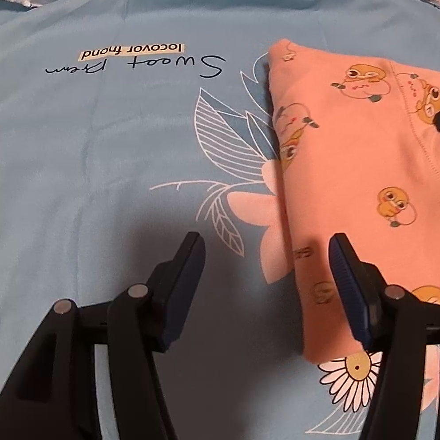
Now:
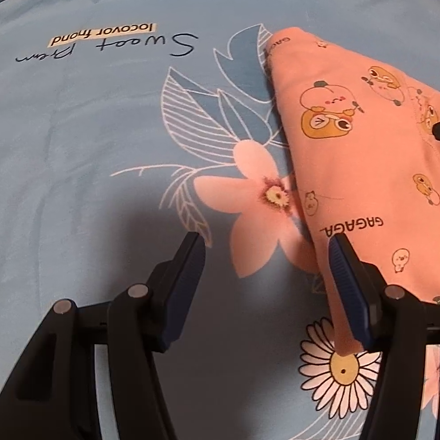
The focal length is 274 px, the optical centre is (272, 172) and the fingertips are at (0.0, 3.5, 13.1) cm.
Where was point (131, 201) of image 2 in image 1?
[169, 214]
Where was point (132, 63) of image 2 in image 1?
[164, 83]
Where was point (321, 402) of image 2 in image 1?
[337, 396]
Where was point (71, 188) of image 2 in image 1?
[109, 201]
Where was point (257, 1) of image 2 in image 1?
[278, 25]
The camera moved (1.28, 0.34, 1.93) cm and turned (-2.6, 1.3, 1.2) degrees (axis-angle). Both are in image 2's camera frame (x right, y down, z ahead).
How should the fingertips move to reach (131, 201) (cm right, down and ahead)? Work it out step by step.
Match in image 1: (169, 214)
Lens distortion: too large to triangulate
Estimated depth ≈ 13.6 cm
Right of the camera ≈ -7.7 cm
Down from the camera ≈ 1.6 cm
From the fingertips = (right, down, depth) - fingertips = (-7.7, 1.6, 13.6) - (0.0, 3.5, 13.1) = (-7.7, -1.9, 0.5) cm
Between the fingers? no
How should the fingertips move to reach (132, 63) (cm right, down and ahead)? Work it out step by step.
Match in image 1: (164, 83)
Lens distortion: too large to triangulate
Estimated depth ≈ 17.6 cm
Right of the camera ≈ -10.6 cm
Down from the camera ≈ -8.3 cm
From the fingertips = (right, down, depth) - fingertips = (-10.6, -8.3, 17.6) - (0.0, 3.5, 13.1) = (-10.6, -11.8, 4.5) cm
Between the fingers? no
